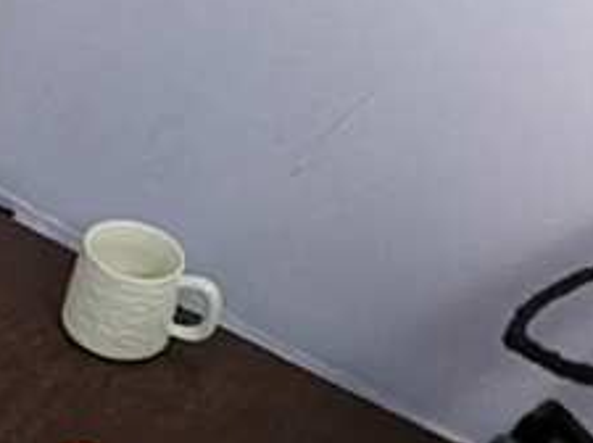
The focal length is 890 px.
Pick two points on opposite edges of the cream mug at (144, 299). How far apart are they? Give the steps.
Actual span ≈ 11.7 cm
Endpoints: (126, 358), (165, 232)
Span in pixels = sqrt((165 - 126)^2 + (358 - 232)^2) = 132 px
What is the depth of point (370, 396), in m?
0.907
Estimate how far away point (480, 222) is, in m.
0.799
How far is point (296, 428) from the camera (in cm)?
76.9
